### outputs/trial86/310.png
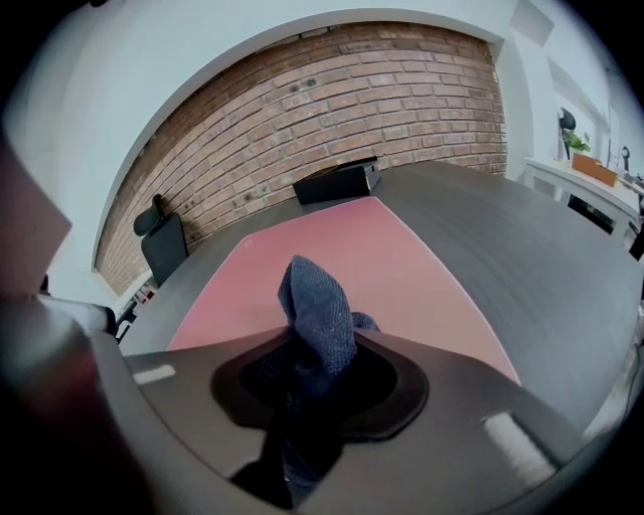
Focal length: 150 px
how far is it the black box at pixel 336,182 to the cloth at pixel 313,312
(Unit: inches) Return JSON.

{"estimate_in": 16.1}

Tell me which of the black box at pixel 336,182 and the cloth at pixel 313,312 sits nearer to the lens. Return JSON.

{"estimate": "cloth"}

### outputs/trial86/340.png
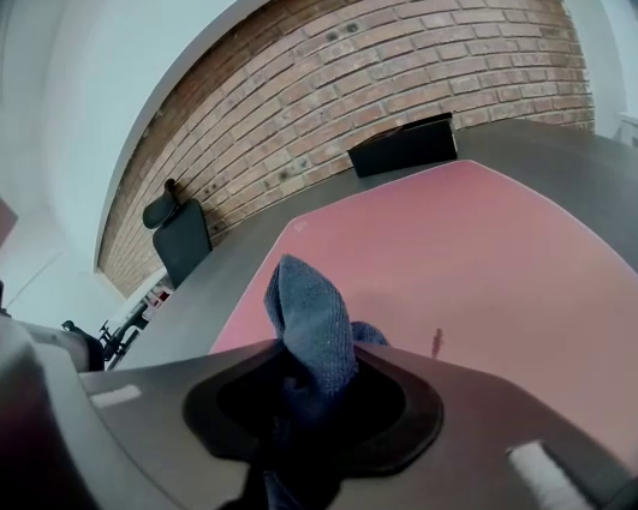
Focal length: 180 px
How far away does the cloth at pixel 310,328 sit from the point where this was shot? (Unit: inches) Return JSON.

{"estimate_in": 3.3}

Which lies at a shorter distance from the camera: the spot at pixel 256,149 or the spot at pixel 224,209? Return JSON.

{"estimate": "spot at pixel 256,149"}

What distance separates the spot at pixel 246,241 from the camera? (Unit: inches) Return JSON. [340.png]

{"estimate_in": 19.1}

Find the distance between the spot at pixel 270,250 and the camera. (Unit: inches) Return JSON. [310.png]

{"estimate_in": 12.2}

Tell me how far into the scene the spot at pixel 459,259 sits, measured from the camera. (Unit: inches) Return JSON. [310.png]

{"estimate_in": 5.5}

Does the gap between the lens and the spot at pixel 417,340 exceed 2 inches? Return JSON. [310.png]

{"estimate": true}

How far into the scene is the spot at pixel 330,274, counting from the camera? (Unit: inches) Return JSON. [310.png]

{"estimate_in": 7.7}

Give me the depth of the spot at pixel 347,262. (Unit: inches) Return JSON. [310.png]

{"estimate_in": 8.0}

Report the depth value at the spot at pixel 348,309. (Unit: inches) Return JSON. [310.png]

{"estimate_in": 3.5}

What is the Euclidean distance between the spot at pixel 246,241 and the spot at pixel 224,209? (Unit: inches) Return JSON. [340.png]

{"estimate_in": 18.7}

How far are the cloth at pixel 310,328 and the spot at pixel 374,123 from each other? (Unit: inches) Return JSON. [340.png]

{"estimate_in": 26.2}

